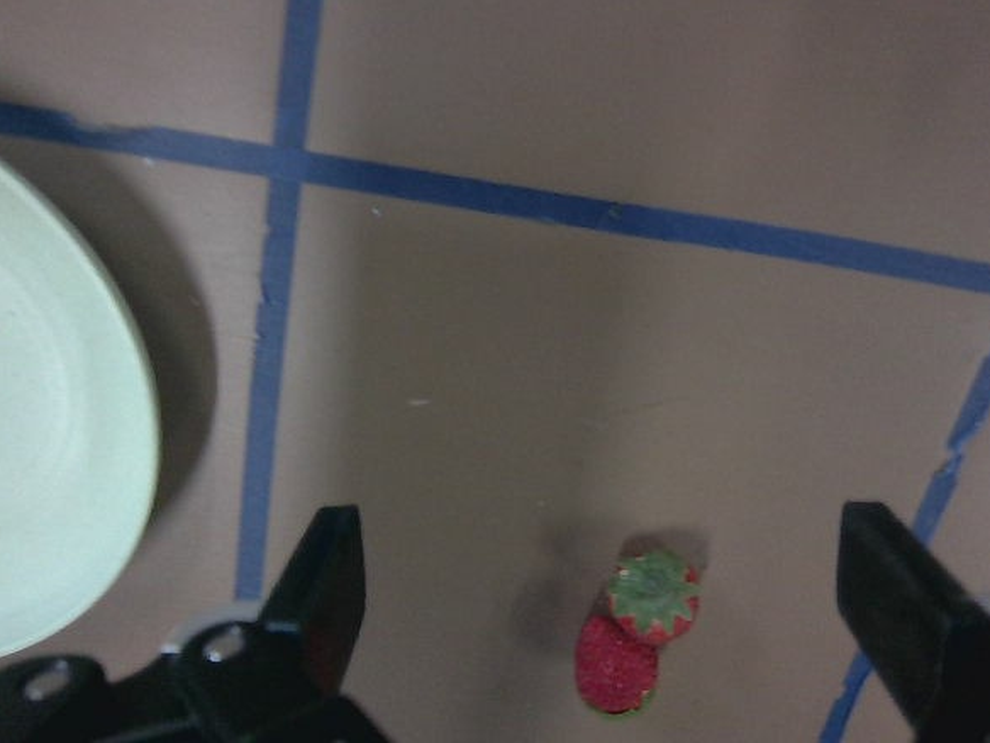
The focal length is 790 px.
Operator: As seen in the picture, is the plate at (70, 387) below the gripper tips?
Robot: No.
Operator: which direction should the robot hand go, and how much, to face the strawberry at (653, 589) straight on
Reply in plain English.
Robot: To point right at the strawberry at (653, 589), I need to shift 24 mm right and 69 mm down.
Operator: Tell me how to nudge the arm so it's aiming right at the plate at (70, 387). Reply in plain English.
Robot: Lining up the fingers on the plate means moving them 164 mm left and 2 mm up.
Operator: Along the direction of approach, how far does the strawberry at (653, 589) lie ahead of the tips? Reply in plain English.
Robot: The along-axis distance from the fingertips to the strawberry at (653, 589) works out to 98 mm.
